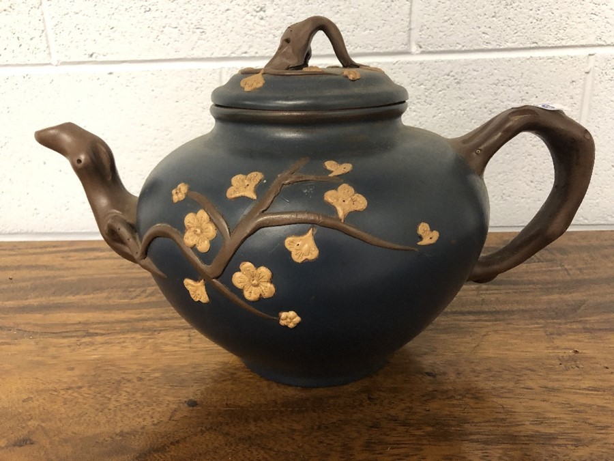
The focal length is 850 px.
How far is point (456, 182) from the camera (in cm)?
58.9
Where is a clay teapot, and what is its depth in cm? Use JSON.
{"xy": [322, 213], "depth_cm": 54.3}
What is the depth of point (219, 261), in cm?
55.7
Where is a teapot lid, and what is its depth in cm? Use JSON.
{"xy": [308, 79], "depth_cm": 58.1}
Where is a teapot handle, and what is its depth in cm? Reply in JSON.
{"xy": [564, 186], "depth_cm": 64.3}
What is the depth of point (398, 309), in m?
0.571
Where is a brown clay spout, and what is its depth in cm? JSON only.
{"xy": [99, 188], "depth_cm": 64.4}
